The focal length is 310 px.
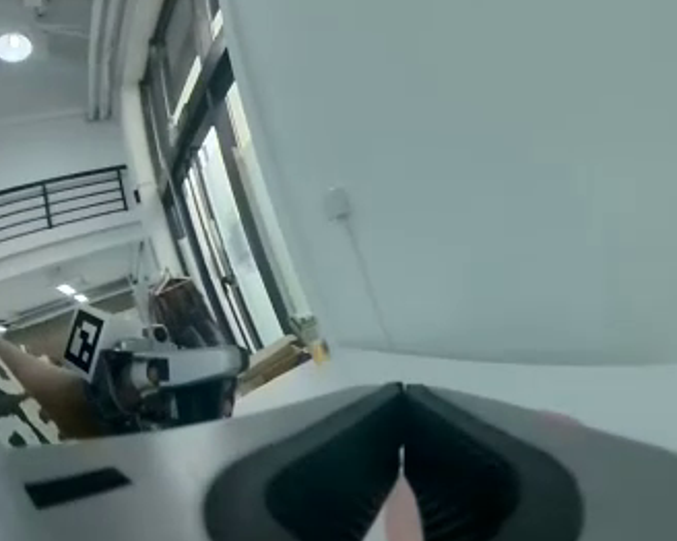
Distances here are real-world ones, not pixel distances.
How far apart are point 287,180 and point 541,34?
950mm

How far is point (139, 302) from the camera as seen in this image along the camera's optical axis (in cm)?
455.4

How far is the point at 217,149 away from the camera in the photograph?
92.66 inches

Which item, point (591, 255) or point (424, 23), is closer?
point (591, 255)

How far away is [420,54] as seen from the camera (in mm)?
613

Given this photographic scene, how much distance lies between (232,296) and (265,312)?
0.512 m

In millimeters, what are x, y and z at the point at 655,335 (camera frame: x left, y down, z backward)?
(-617, 158, -427)

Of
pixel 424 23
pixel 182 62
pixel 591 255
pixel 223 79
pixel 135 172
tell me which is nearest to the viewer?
pixel 591 255

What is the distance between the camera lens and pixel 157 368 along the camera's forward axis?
0.278 metres

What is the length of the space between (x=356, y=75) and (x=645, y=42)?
70.6 centimetres

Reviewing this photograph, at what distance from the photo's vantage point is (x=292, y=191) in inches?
45.62

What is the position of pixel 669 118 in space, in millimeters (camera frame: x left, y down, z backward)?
(-550, -245, -299)

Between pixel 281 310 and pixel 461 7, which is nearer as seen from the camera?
pixel 461 7

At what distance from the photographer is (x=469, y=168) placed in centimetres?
62.5

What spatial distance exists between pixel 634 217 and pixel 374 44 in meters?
0.749

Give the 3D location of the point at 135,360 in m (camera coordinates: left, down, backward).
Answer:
(0.194, 0.088, -0.282)

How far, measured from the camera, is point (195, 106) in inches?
90.22

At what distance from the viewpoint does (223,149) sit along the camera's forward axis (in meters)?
2.133

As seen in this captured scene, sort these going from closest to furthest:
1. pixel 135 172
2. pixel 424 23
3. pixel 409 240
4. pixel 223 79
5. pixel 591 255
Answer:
pixel 591 255 → pixel 424 23 → pixel 409 240 → pixel 223 79 → pixel 135 172

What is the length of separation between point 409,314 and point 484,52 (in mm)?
727

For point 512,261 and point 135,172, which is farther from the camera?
point 135,172

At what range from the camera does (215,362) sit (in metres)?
0.279

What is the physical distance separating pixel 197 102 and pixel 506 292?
2.605 m
